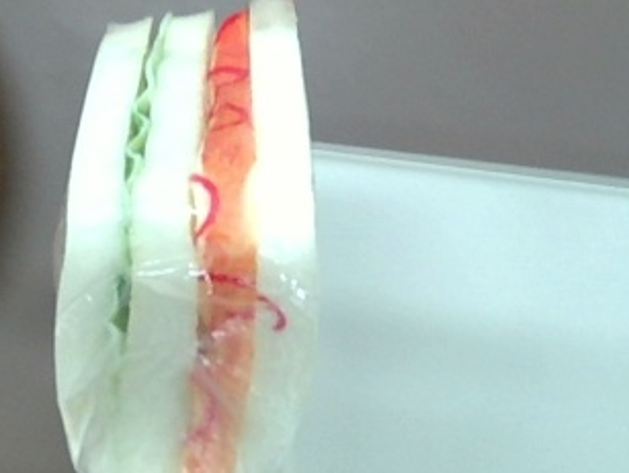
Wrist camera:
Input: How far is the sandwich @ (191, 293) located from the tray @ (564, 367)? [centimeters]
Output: 41.0
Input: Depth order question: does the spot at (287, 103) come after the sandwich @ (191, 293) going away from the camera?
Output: yes
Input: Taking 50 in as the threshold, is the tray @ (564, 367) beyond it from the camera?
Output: no
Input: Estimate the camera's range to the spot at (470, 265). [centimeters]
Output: 49.3
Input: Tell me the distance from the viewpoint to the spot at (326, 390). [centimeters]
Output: 49.3
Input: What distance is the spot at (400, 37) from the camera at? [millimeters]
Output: 472
